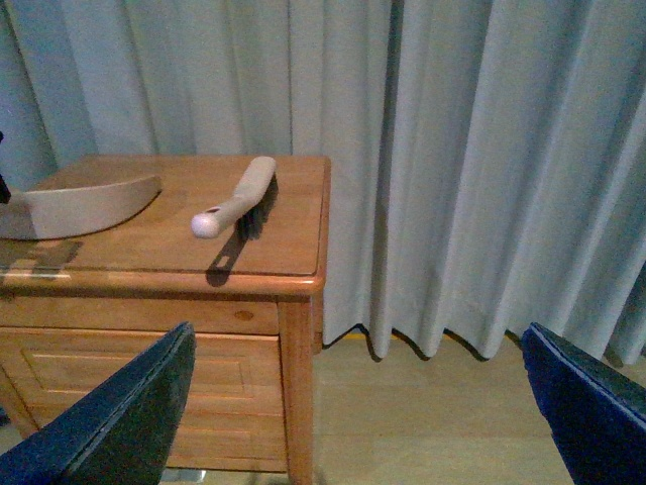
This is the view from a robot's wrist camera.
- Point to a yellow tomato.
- I don't see a yellow tomato.
- What's the camera's distance to pixel (x=215, y=262)? Use a full sentence.
- The distance from the camera to pixel (x=215, y=262) is 0.470 m.
- grey curtain visible? Reply YES or NO.
- YES
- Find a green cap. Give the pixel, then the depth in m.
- I can't find the green cap in this picture.
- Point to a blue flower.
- I can't find the blue flower in this picture.
- Point to a nightstand.
- (x=288, y=274)
